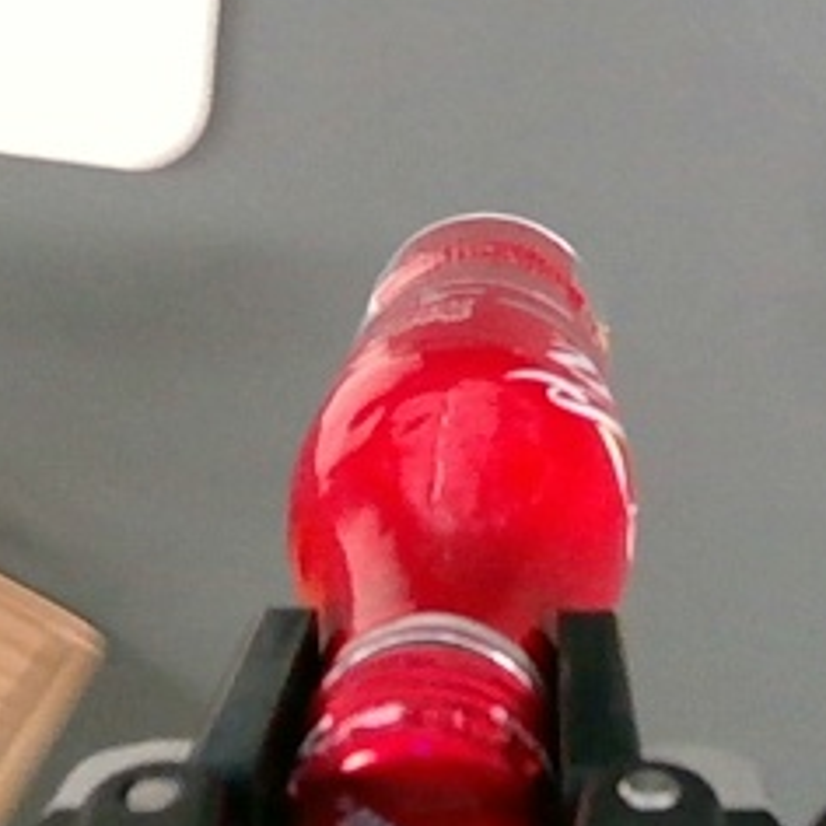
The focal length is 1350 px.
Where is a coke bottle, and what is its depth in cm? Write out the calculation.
Position in the image: (460, 477)
Endpoints: (298, 593), (616, 596)
Apparent size = sqrt((616 - 298)^2 + (596 - 593)^2) = 318 px
Physical size ≈ 4.2 cm
Distance = focal length * physical size / apparent size = 1350 * 4.2 / 318 = 17.8 cm
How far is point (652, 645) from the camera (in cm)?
63.8
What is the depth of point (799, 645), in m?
0.639
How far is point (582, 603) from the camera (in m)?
0.174
